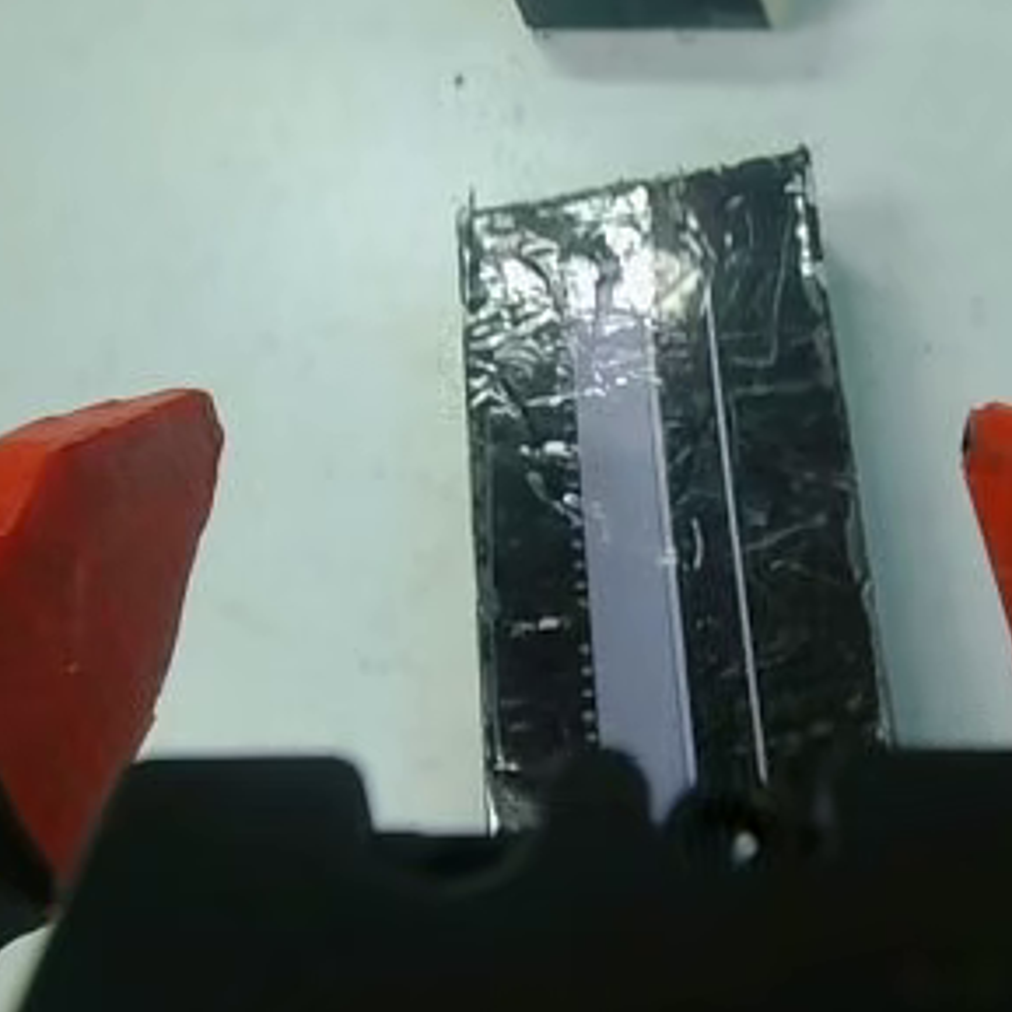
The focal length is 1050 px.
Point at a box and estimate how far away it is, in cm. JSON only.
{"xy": [674, 593], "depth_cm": 14.2}
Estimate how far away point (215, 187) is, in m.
0.197
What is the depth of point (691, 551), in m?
0.143
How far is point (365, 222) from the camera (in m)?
0.190
